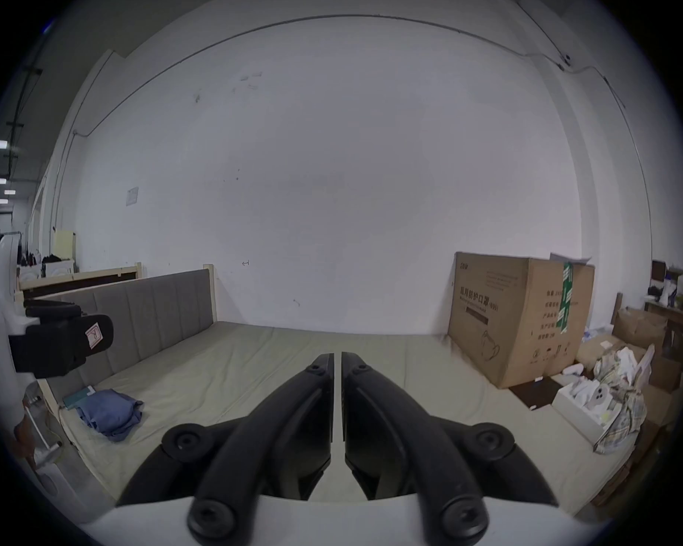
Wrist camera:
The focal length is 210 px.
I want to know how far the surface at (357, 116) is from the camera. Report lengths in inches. 41.9 in
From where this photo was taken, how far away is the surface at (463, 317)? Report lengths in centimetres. 99.2 cm
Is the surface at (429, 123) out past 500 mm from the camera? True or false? true
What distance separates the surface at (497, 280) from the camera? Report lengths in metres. 0.712 m
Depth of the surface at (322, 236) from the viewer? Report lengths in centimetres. 116.7 cm
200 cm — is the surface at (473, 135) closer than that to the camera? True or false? true
